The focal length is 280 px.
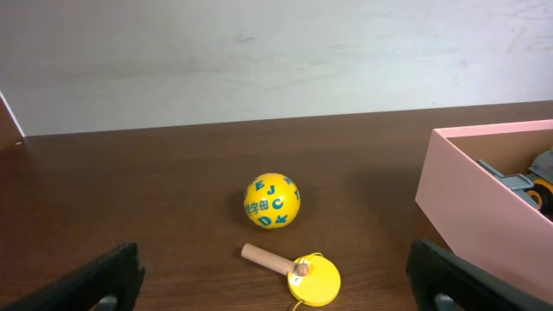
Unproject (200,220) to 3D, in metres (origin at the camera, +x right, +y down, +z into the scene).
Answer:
(-0.098, 0.082, 0.357)

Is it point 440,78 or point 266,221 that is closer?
point 266,221

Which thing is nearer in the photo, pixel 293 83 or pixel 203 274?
pixel 203 274

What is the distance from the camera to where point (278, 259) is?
281 millimetres

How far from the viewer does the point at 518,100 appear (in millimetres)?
637

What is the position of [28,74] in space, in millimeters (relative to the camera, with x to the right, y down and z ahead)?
(-505, -165, 563)

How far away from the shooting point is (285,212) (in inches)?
12.15

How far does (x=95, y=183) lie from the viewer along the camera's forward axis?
444 mm

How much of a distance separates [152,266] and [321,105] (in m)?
0.460

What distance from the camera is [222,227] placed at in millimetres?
344

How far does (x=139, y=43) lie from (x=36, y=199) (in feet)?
1.064

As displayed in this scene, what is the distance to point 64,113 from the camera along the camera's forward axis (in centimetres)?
60.6

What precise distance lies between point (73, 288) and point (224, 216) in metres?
0.300

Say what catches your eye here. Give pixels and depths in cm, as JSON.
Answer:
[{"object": "yellow lettered ball", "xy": [271, 201], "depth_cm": 30.1}, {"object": "wooden peg", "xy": [298, 272], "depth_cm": 26.6}]

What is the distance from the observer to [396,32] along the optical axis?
55.1 centimetres

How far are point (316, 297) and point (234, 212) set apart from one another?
15.7 centimetres

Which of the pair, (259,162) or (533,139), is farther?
(259,162)

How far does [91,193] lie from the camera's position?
0.421 metres
